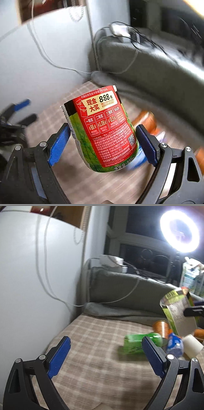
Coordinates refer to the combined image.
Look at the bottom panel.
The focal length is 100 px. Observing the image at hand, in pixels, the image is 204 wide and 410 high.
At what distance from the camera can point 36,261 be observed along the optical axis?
0.617 ft

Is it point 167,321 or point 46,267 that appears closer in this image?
point 46,267

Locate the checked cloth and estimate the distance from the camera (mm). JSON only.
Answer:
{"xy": [92, 362], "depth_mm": 226}

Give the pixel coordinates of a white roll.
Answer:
(193, 344)

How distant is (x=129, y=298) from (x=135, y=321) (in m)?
0.106

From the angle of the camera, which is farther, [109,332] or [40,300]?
[109,332]

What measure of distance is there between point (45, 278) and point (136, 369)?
0.366 metres

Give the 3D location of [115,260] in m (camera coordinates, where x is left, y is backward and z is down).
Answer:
(-0.053, -0.376, -0.205)

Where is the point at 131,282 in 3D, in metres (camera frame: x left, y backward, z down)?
(-0.126, -0.391, -0.111)

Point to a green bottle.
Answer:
(139, 344)

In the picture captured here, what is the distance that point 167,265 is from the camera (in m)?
0.907

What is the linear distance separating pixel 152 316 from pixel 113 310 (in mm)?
183

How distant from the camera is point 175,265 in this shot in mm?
359

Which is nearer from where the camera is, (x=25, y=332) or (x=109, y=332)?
(x=25, y=332)

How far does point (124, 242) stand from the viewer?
912mm

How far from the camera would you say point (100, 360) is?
0.775 ft

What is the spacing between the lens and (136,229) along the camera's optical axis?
79.3 centimetres

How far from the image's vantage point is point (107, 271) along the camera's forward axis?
0.413 meters

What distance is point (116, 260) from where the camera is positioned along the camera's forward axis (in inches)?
14.74

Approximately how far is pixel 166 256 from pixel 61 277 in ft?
3.854

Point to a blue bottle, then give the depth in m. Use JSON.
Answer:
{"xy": [174, 345], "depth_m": 0.221}
